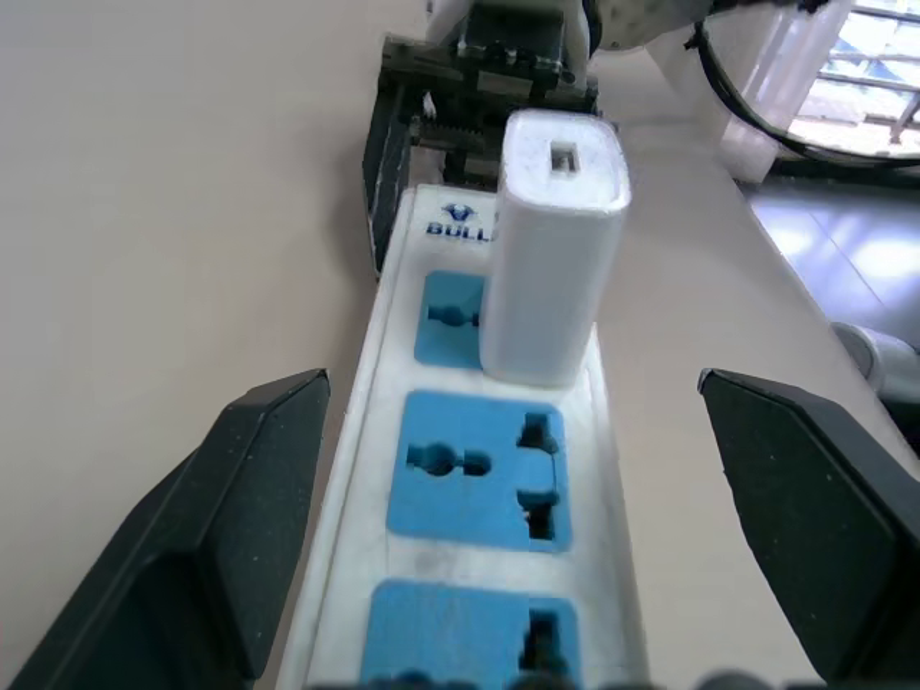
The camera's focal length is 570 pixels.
### What gripper opening do I need for the white charger? Give it in centimetres. A rough figure will do. Spell it out.
Two centimetres

### What's the physical length of the white charger? Give it in centimetres. A rough figure will do. Spell it out.
Six centimetres

### How far away from the viewer does the white charger sit? Give it in centimetres. A rough figure will do. Spell it out.
Ten centimetres

### please estimate depth for the power strip
Give it in centimetres. A rough figure will do. Spell it out.
Ten centimetres

